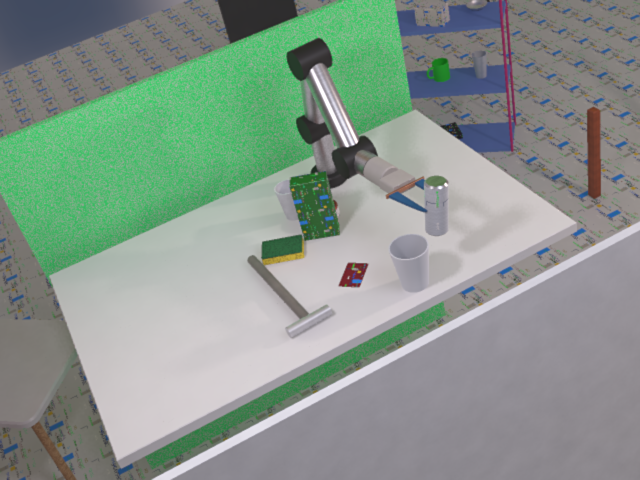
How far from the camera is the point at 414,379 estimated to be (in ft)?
5.24

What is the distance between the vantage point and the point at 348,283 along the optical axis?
1.99 meters

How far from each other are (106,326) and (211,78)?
28.08 inches

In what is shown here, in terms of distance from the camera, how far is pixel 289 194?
2.17 metres

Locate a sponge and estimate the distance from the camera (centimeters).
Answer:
(282,249), 210.7 centimeters

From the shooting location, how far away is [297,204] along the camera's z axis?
2.08 metres

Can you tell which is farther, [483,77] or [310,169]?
[483,77]

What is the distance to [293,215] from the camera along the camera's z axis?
2.23 metres

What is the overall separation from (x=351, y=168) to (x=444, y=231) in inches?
11.58

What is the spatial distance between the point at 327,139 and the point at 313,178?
0.23 metres

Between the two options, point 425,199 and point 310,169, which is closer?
point 425,199

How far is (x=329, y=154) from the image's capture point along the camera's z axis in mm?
2273

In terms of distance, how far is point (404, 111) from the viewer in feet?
8.50

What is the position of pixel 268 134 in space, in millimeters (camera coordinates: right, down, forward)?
(-148, -304, 2416)

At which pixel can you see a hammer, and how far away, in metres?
(290, 301), 1.951 metres

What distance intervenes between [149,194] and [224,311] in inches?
20.05

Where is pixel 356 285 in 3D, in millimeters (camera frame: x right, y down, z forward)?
(86, 108, 1982)

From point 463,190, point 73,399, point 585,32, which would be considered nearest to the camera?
point 463,190

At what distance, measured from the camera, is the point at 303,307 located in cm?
193.3
